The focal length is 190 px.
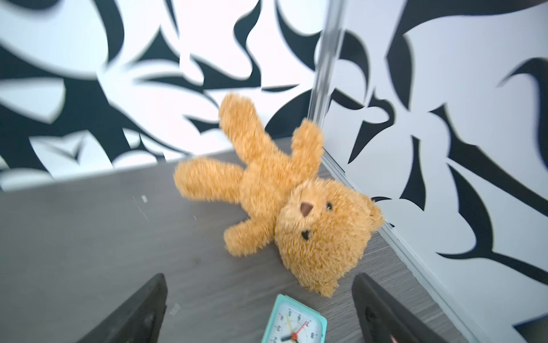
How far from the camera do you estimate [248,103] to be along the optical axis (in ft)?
1.07

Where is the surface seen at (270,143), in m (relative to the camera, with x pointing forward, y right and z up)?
(0.338, 0.011, 0.048)

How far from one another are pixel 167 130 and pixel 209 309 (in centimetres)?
37.1

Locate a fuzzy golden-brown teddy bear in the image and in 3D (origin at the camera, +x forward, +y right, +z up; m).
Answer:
[282, 190], at (0.301, 0.028, -0.025)

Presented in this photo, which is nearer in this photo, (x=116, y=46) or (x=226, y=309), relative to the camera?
(x=226, y=309)

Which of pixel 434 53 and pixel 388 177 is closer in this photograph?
pixel 434 53

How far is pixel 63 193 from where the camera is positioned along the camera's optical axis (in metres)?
0.44

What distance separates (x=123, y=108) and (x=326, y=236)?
0.46 meters

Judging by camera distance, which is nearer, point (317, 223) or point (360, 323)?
point (360, 323)

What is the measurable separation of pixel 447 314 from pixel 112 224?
1.784 ft

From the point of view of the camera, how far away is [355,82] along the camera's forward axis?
1.329 feet

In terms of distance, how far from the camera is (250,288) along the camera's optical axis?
10.72 inches

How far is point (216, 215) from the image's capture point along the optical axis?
0.37 metres

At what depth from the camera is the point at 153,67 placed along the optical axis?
385 mm

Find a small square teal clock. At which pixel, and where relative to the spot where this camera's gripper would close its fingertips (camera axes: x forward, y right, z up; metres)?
(293,323), offset (0.123, 0.033, -0.109)

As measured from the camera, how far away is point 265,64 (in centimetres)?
44.7

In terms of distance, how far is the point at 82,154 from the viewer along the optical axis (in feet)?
1.40

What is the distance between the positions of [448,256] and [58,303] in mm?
584

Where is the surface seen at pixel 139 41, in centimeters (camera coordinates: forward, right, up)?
(35.6, -23.2, 22.9)
